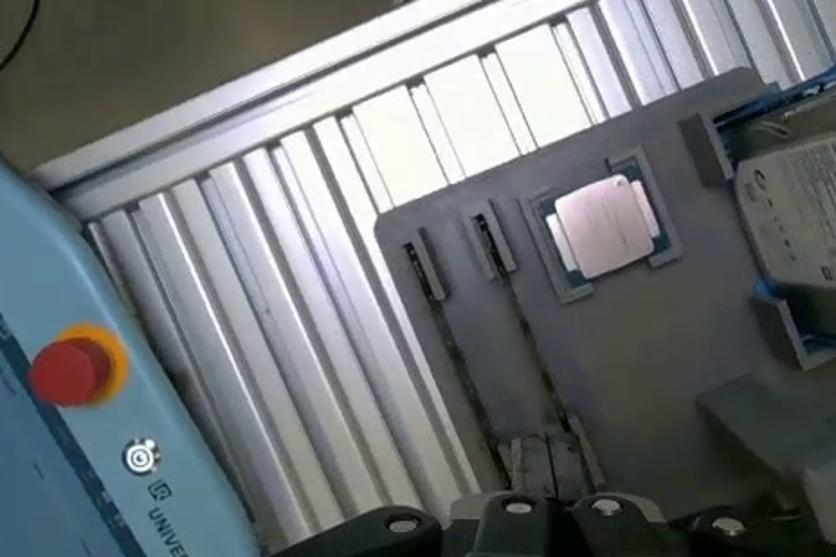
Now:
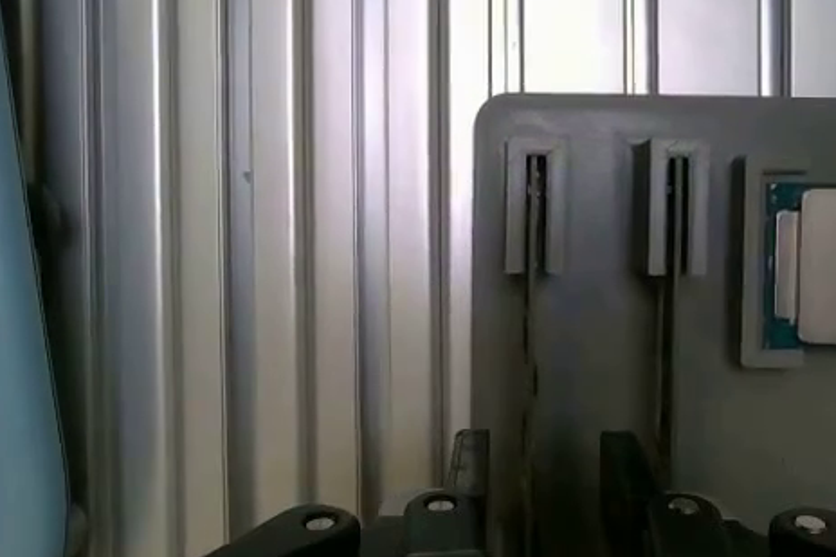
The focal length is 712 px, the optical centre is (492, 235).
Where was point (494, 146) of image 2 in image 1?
[388, 244]
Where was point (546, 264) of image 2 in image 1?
[434, 295]
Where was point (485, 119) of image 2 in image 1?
[379, 231]
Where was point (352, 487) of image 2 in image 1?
[392, 455]
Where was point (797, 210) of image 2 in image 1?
[555, 212]
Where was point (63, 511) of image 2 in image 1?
[246, 521]
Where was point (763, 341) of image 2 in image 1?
[567, 286]
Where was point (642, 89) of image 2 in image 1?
[456, 177]
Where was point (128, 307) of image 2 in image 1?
[233, 409]
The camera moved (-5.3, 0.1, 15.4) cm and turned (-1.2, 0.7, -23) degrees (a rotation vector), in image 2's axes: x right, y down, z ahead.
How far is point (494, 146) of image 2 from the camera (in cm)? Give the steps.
Same point in image 1: (388, 244)
Lens distortion: small
With the camera's turn undone = (388, 244) rotated by (1.2, -0.7, 23) degrees = (387, 186)
Shift in x = 387 - 494 = -107 px
Pixels from centre = 387 - 492 = -105 px
Depth = (focal length * move right - pixels from centre * move ahead) / shift = (712 * (-5.3) - (-105) * 15.4) / (-107) = (-3773.6 - (-1617)) / (-107) = -2156.6 / (-107) = 20.2 cm
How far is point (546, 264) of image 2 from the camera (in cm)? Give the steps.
Same point in image 1: (434, 295)
Lens distortion: small
With the camera's turn undone = (434, 295) rotated by (1.2, -0.7, 23) degrees = (410, 251)
Shift in x = 410 - 546 = -136 px
Pixels from centre = 410 - 492 = -82 px
Depth = (focal length * move right - pixels from centre * move ahead) / shift = (712 * (-5.3) - (-82) * 15.4) / (-136) = (-3773.6 - (-1262.8)) / (-136) = -2510.8 / (-136) = 18.5 cm
